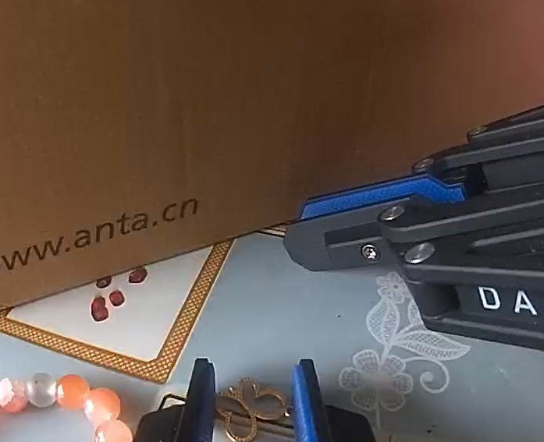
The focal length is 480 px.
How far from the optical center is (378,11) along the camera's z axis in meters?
0.139

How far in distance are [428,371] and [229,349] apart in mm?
61

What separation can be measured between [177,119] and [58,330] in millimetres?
75

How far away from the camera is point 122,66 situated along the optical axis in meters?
0.113

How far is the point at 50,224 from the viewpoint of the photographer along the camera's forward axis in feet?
0.429

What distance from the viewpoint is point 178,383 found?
5.05 inches

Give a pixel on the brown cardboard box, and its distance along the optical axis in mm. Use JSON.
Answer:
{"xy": [174, 98], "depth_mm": 126}

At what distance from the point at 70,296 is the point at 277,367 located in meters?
0.073

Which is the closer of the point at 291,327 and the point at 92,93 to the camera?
the point at 92,93

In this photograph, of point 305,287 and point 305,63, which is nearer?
point 305,63

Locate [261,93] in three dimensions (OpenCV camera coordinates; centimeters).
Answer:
(-0.3, -3.8, 13.9)

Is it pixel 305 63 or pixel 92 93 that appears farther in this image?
pixel 305 63

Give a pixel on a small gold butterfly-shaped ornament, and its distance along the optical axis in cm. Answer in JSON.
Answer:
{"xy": [252, 414], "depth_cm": 12.2}

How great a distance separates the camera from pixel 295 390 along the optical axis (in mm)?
110

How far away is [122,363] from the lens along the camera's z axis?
0.433ft

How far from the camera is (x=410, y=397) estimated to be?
129 millimetres

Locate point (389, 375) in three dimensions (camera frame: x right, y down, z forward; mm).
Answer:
(36, 46, 135)

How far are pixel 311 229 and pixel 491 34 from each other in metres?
0.112

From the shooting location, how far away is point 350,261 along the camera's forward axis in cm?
14.4

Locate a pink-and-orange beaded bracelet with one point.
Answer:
[26, 441]
